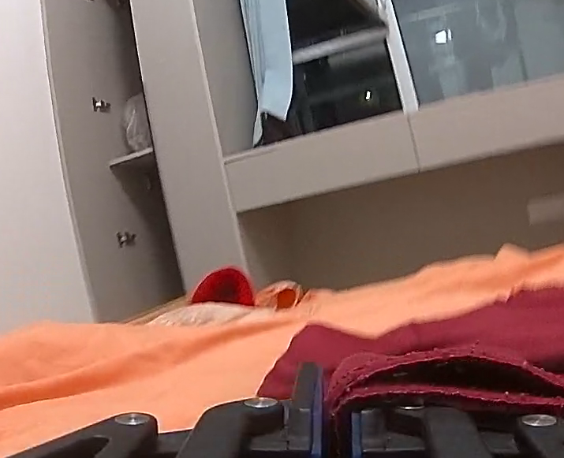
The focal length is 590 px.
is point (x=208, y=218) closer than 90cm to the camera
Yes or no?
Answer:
No
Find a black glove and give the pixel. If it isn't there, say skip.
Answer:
skip
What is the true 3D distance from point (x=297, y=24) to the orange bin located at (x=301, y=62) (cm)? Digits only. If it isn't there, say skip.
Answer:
skip
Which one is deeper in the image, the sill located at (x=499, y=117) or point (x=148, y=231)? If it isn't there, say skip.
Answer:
point (x=148, y=231)
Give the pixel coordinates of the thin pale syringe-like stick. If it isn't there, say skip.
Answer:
skip
